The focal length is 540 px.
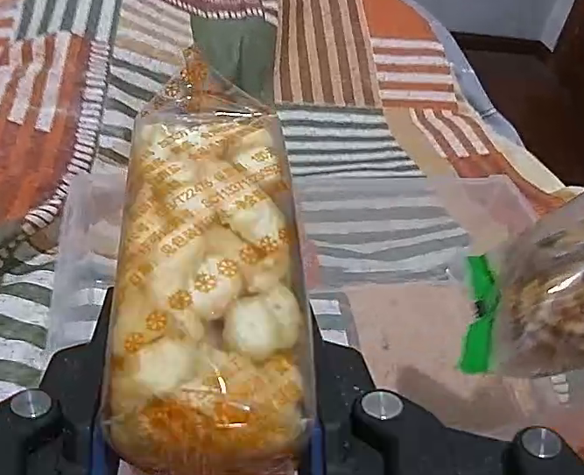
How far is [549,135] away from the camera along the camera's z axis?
5.727 ft

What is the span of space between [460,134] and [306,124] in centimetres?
16.6

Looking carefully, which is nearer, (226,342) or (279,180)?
(226,342)

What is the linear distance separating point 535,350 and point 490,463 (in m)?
0.100

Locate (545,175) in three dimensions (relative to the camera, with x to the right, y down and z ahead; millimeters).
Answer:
(254, -53, 492)

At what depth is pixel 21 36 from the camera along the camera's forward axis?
42.6 centimetres

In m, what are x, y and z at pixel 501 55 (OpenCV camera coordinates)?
(0.926, -0.743, 2.108)

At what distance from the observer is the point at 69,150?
1.292 ft

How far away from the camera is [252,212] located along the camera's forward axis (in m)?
0.094

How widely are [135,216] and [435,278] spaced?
283mm

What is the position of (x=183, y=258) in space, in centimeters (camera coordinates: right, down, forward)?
(-1.7, 0.3, 8.5)

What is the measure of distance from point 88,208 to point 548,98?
2119 mm

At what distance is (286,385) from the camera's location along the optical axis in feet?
0.257

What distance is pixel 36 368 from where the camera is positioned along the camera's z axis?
0.236m

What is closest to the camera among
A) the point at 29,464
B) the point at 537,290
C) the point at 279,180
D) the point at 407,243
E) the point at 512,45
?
the point at 29,464

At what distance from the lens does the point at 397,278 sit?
341 mm

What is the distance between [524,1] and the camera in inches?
77.77

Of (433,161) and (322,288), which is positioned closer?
(322,288)

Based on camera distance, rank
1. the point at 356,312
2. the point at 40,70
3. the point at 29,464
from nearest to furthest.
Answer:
the point at 29,464 < the point at 356,312 < the point at 40,70

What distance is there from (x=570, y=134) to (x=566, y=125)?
0.174 feet

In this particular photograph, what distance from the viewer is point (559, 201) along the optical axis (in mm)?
424

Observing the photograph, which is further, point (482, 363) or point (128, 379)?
point (482, 363)

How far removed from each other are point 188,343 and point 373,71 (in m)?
0.579
